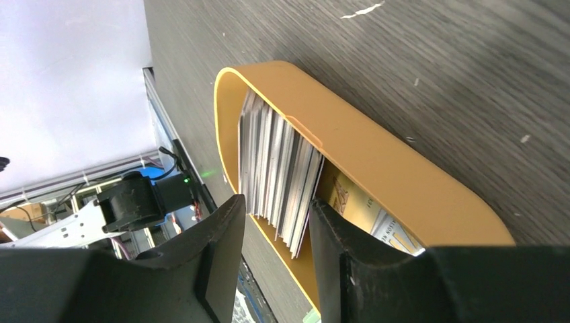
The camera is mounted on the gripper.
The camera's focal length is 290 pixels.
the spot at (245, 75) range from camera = 15.0 centimeters.
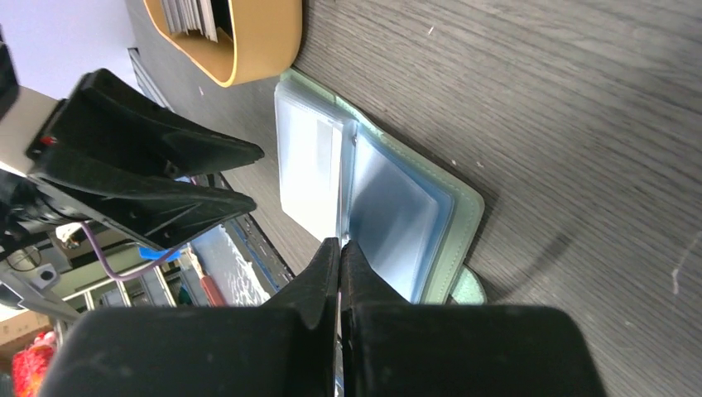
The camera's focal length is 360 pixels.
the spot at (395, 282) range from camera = 18.5 centimeters.
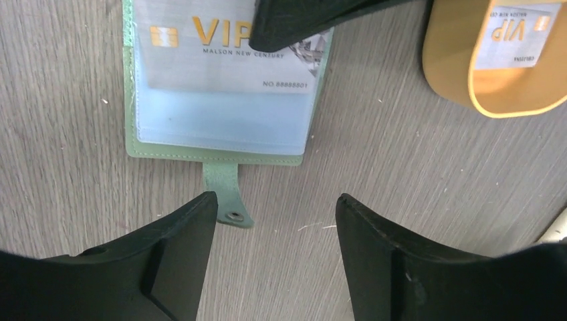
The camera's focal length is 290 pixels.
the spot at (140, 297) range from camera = 7.0 centimeters.
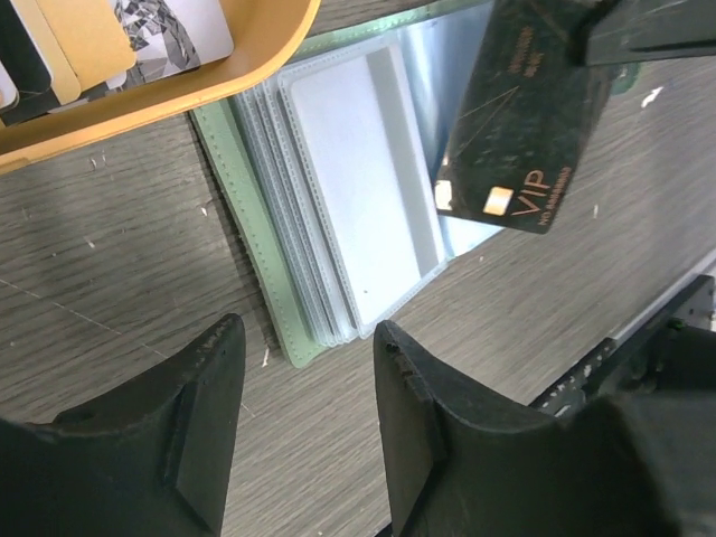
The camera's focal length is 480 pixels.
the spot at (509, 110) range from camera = 18.4 centimeters.
